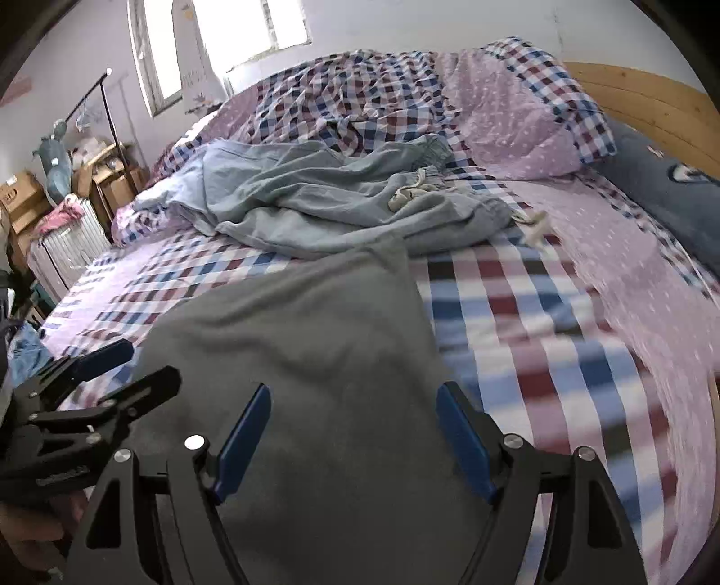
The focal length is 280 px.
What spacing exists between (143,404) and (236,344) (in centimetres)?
7.5

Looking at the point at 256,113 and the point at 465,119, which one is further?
the point at 256,113

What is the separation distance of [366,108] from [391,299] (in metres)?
0.636

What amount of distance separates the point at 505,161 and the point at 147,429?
66.2 centimetres

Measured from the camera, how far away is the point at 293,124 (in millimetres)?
559

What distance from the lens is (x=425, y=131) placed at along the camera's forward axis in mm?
488

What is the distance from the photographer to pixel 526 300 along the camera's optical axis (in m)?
0.203

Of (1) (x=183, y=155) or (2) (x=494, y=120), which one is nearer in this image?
(2) (x=494, y=120)

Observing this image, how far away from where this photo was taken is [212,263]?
13.75 inches

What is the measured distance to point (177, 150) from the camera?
0.688m

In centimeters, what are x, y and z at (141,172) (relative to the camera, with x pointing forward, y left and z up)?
(106.7, 121.2, 79.7)

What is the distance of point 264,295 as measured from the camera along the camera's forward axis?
19.8 centimetres

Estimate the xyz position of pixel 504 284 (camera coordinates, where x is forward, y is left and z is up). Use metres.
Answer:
(0.221, -0.133, 0.025)

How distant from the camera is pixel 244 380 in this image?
0.482 ft

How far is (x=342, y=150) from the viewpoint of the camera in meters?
0.542

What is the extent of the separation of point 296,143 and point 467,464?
647 millimetres

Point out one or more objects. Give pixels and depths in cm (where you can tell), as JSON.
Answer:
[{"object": "lilac dotted pillow", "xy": [508, 117], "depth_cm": 42.4}, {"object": "white slatted case", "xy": [67, 248]}, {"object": "black clothes rail", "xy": [112, 127]}, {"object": "pale drawstring", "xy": [407, 193]}, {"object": "window", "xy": [288, 22]}, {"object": "rumpled checked duvet", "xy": [360, 104], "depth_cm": 58.0}]

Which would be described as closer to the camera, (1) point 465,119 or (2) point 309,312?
(2) point 309,312
